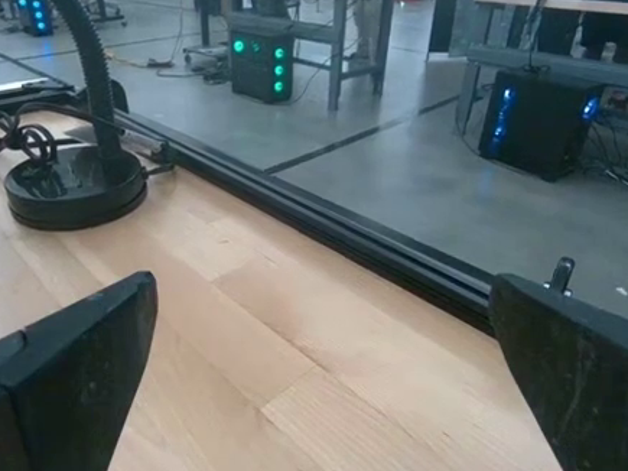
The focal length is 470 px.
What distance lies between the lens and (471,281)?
13.82 inches

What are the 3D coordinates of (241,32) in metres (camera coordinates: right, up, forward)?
(-0.520, 1.457, 3.306)

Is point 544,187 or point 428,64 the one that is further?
point 428,64

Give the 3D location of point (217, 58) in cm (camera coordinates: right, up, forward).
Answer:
(-83.8, 153.0, 397.0)

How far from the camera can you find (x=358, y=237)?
1.289 ft

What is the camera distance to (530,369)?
9.5 centimetres

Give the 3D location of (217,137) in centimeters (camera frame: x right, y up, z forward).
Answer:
(-57.4, 57.7, 272.8)

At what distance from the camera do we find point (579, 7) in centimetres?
215.7

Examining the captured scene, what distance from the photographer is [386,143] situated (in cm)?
277.8

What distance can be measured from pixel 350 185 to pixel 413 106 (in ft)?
4.572

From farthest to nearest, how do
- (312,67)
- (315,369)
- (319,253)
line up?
(312,67) > (319,253) > (315,369)

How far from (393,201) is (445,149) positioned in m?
0.768

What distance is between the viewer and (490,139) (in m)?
2.563

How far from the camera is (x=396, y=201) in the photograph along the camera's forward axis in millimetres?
2182

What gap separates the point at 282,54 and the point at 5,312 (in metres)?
3.244

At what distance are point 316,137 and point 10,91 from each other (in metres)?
2.196

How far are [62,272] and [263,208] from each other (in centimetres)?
18.7

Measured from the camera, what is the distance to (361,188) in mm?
2265

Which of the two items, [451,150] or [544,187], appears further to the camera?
[451,150]

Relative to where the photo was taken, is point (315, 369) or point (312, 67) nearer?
point (315, 369)

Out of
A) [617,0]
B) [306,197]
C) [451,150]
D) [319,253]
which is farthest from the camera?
[451,150]

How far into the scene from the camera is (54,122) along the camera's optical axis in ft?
2.101

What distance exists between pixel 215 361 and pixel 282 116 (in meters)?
2.970
